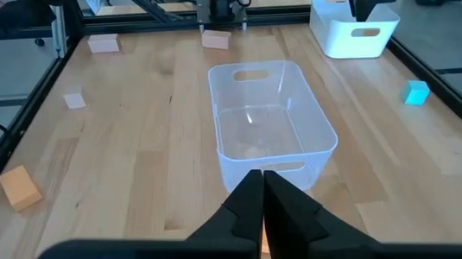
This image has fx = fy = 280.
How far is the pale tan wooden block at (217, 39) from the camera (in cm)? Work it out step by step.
Physical size ≈ 6.3 cm
Edges: (202, 38), (229, 41)
Size in pixels = √((229 − 202)² + (41 − 38)²) = 27 px
Depth = focal length × physical size ÷ size in pixels = 280 × 6.3 ÷ 27 = 65.3 cm
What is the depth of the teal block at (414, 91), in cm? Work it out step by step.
Physical size ≈ 4.2 cm
Edges: (409, 104), (420, 81)
Size in pixels = √((420 − 409)² + (104 − 81)²) = 25 px
Depth = focal length × physical size ÷ size in pixels = 280 × 4.2 ÷ 25 = 47.0 cm
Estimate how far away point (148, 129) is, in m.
0.45
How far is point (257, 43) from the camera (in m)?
0.65
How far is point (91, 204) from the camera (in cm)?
35.0
